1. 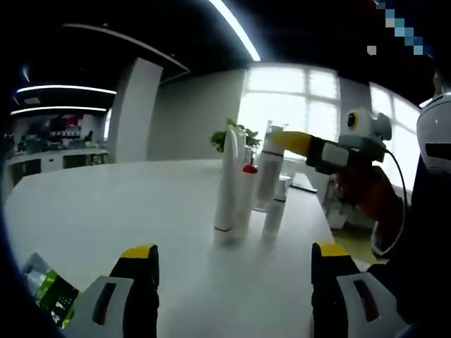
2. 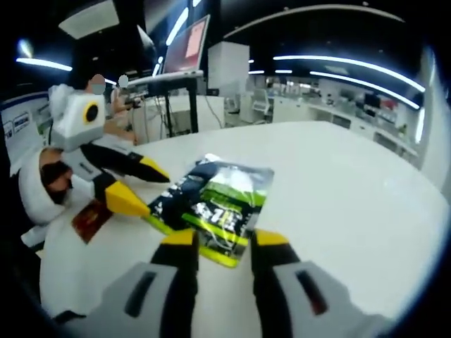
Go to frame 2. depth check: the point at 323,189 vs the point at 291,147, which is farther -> point at 291,147
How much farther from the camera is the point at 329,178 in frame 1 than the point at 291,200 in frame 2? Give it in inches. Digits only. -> 72.2
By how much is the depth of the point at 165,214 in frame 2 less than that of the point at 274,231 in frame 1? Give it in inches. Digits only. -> 4.5
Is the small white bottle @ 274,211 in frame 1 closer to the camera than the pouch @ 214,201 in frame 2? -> no
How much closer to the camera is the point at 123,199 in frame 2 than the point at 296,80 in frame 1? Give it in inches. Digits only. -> 75.3
